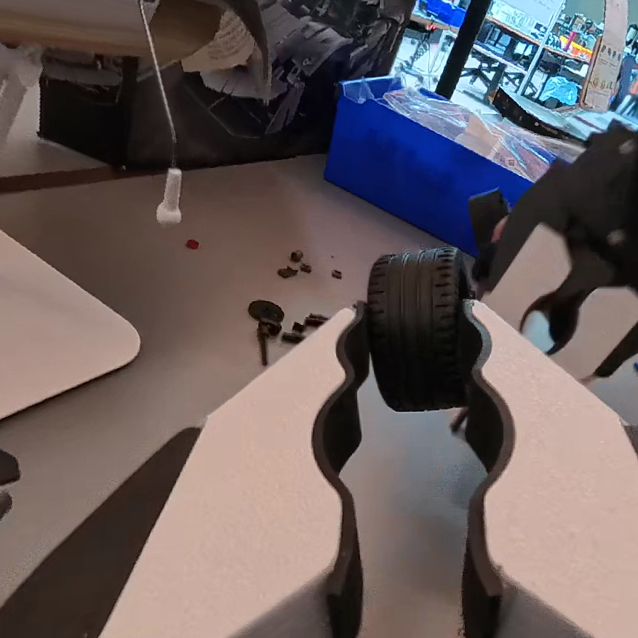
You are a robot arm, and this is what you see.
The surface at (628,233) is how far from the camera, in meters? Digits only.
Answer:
0.247
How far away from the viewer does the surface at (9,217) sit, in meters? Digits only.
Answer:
0.423
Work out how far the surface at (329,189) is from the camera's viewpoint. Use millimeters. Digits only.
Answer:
663
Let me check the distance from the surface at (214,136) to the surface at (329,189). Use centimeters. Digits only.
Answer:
13.2
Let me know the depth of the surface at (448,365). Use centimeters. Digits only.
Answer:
13.9
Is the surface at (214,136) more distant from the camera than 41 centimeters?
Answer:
yes
